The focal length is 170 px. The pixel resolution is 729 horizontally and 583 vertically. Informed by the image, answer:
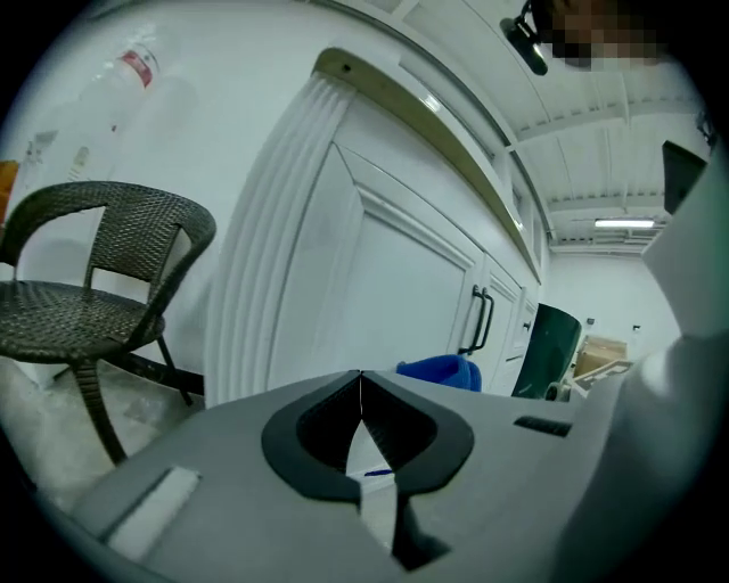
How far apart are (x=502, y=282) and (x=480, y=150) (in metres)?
0.278

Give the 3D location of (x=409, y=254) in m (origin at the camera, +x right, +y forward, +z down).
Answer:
(0.052, 0.189, -0.039)

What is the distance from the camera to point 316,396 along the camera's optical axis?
0.223 feet

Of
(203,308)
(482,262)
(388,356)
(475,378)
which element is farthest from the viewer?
(482,262)

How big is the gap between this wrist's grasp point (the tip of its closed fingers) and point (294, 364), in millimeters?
73

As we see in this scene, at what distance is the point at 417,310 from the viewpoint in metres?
0.205

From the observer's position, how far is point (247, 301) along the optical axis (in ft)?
0.375

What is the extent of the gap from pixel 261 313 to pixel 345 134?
0.179m

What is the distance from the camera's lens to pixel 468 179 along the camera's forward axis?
22.9 centimetres

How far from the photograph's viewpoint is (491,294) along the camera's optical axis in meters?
0.309

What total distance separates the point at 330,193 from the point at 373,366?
17.8cm

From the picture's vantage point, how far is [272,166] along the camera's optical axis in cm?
11.0

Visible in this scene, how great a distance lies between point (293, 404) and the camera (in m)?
0.061

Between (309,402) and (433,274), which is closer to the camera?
(309,402)

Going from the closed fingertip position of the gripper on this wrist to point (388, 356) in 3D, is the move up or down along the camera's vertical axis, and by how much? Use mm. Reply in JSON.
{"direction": "down", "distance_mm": 26}

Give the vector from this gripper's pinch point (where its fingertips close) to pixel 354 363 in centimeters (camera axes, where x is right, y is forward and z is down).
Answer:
(-1.7, 5.9, 2.5)

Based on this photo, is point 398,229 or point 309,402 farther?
point 398,229

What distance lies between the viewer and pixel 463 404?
0.185ft

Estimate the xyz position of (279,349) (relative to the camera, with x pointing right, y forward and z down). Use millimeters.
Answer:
(-68, 128, 50)

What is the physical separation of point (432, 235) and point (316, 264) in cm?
14.5

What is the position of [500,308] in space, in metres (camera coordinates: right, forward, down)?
(0.326, 0.344, 0.047)

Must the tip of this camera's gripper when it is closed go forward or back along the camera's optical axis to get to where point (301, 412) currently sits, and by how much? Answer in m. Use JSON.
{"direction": "back", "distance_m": 0.054}

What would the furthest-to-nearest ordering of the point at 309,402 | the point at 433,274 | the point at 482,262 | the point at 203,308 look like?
1. the point at 482,262
2. the point at 433,274
3. the point at 203,308
4. the point at 309,402

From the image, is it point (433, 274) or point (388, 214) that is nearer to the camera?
point (388, 214)

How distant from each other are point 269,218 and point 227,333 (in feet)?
0.305

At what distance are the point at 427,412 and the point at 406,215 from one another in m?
0.177

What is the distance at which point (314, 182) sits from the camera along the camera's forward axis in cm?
12.7
